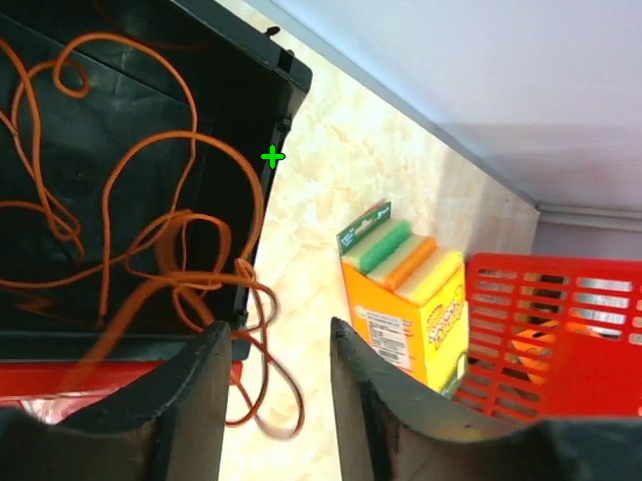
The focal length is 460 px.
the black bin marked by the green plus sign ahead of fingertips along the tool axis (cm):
10.4
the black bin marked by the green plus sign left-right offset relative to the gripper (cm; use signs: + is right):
-0.4
